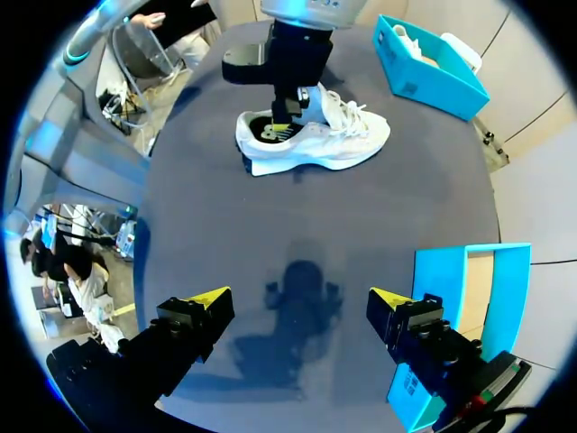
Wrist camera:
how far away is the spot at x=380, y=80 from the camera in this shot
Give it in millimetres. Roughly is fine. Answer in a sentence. By my estimate, the spot at x=380, y=80 is 395 mm from the camera.
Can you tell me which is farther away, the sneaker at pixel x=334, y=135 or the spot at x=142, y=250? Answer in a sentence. For the sneaker at pixel x=334, y=135 versus the spot at x=142, y=250, the deeper object is the spot at x=142, y=250.
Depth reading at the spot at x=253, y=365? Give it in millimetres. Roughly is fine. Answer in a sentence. Relative to the camera, the spot at x=253, y=365 sits at a depth of 295 mm.
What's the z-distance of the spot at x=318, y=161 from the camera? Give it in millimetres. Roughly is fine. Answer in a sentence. The distance between the lens and the spot at x=318, y=161 is 333 mm.
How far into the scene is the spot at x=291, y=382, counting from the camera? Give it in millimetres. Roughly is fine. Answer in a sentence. The range from the camera to the spot at x=291, y=382 is 287 mm.
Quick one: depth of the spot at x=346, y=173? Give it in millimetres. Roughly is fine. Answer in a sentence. Seen from the camera, the spot at x=346, y=173 lies at a depth of 351 mm.
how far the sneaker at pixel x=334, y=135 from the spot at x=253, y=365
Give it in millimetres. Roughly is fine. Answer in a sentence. Going straight from the sneaker at pixel x=334, y=135 to the spot at x=253, y=365 covers 450 mm.
